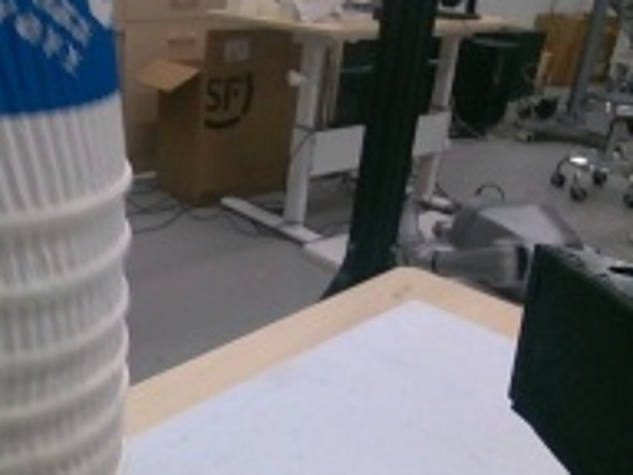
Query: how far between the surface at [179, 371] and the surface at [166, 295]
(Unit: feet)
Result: 5.0
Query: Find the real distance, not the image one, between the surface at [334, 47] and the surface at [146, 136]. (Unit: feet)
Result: 3.3
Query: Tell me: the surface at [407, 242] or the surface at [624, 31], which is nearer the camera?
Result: surface at [407, 242]
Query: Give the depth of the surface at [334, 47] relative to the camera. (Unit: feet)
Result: 8.0
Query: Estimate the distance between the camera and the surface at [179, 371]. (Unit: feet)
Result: 2.1
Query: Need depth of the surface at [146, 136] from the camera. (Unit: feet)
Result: 9.9
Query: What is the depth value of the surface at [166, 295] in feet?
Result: 6.9
